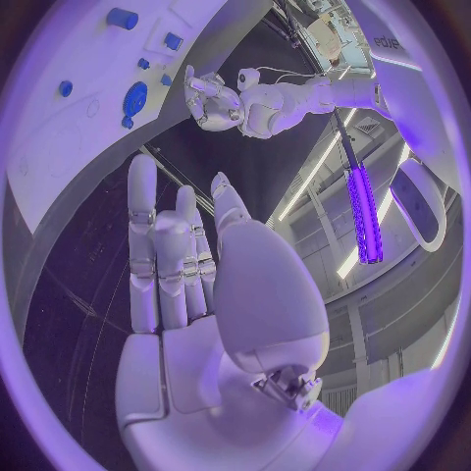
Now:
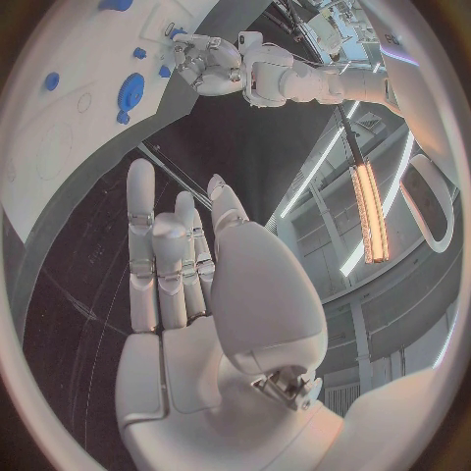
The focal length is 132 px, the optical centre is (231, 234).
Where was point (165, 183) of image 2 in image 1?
[165, 185]
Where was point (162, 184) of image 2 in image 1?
[162, 185]
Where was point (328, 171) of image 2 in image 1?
[326, 174]
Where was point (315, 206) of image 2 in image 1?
[313, 209]
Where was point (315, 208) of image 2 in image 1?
[313, 211]
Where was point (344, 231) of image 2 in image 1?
[342, 234]
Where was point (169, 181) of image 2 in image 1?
[168, 182]
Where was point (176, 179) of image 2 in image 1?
[175, 180]
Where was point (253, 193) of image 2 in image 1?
[251, 196]
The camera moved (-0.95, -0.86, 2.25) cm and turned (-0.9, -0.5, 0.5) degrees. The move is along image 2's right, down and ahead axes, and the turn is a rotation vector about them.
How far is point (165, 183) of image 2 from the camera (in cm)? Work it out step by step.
In image 1: (165, 185)
Lens distortion: too large to triangulate
Estimated depth ≈ 87.0 cm
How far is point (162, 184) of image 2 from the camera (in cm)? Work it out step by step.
In image 1: (162, 185)
Lens distortion: too large to triangulate
Estimated depth ≈ 84.7 cm
